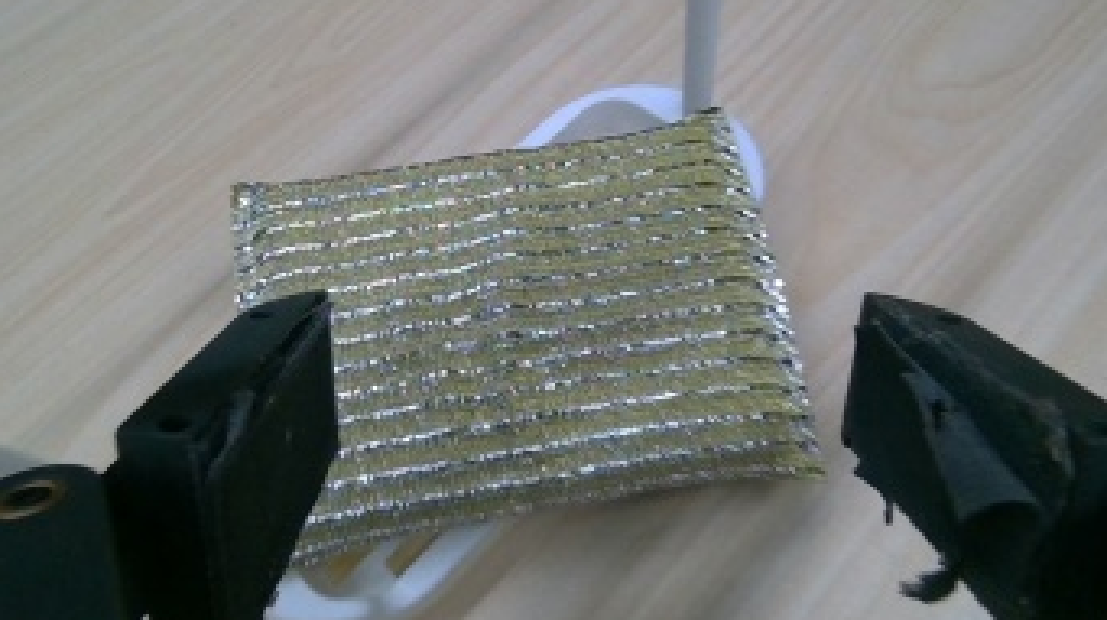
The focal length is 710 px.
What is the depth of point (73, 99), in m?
0.264
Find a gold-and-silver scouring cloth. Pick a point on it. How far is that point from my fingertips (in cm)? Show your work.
Where the fingertips would meet: at (589, 345), depth ≈ 11.4 cm
Gold-and-silver scouring cloth: at (569, 371), depth ≈ 14.9 cm
Ahead = object depth − fingertip depth = 14.9 − 11.4 = 3.5 cm
Right of the fingertips ≈ -0.1 cm
Down from the fingertips ≈ 0.8 cm
Straight-line distance = √(ahead² + right² + down²) = √(3.5² + (-0.1)² + 0.8²) = 3.6 cm
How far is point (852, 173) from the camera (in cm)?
20.3
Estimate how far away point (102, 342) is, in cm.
21.2
